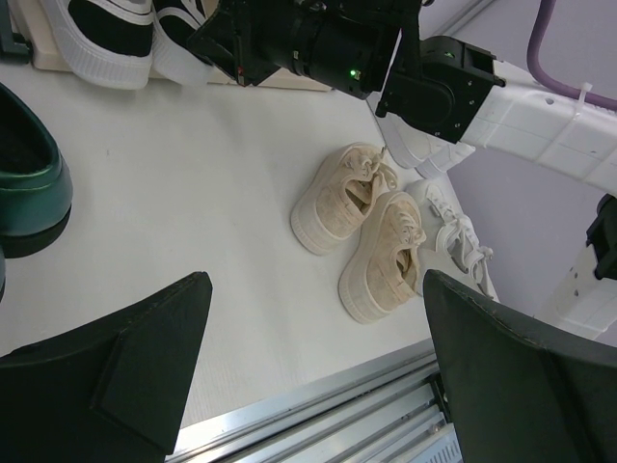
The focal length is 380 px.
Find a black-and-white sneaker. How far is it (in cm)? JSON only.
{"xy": [103, 36], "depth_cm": 32.4}
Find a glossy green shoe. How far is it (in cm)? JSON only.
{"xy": [35, 176], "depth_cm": 23.0}
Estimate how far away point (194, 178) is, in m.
0.433
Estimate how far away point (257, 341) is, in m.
0.404
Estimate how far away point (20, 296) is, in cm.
28.9
